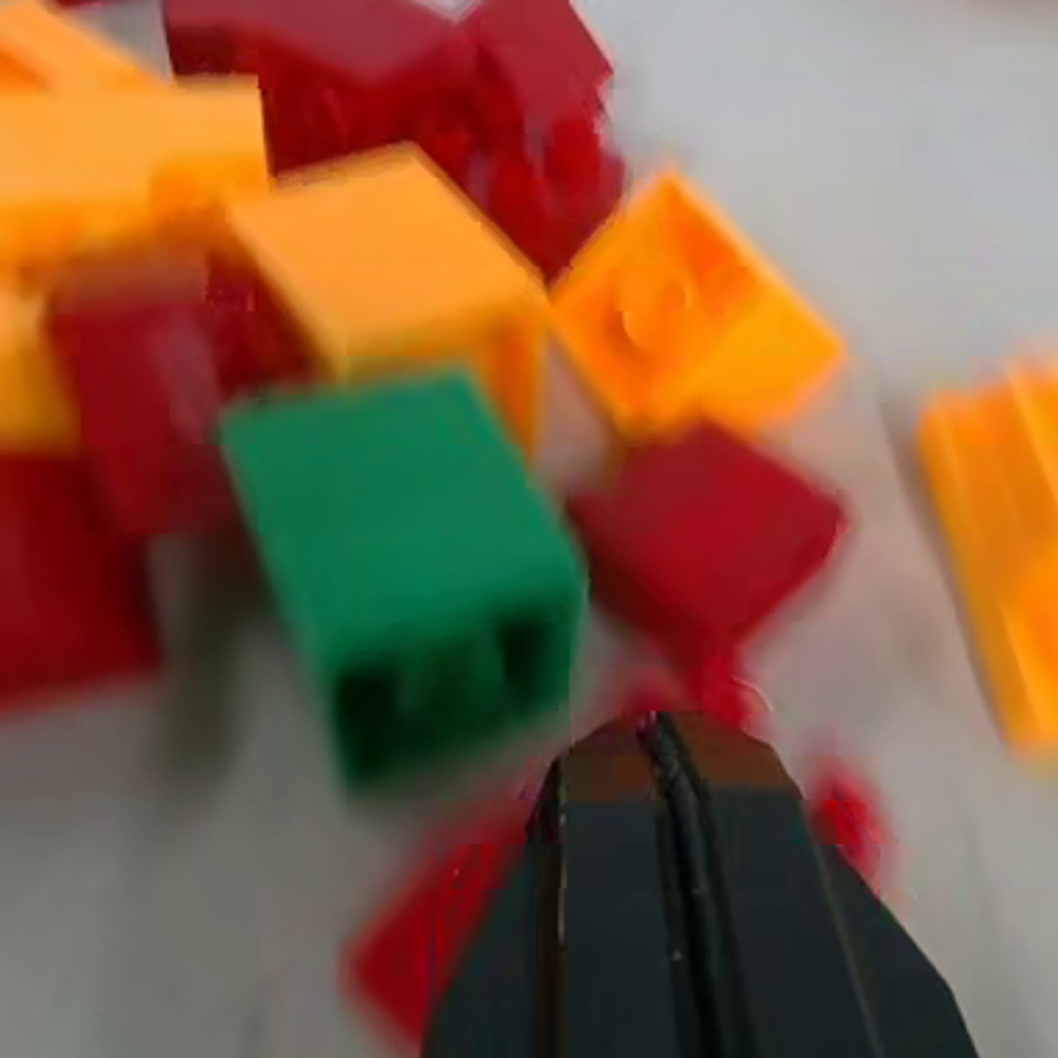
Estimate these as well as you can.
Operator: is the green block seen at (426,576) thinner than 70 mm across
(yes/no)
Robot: Yes.
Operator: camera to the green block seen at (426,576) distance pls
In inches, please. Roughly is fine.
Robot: 5 in.
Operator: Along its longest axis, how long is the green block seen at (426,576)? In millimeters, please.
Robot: Around 45 mm, longest side.
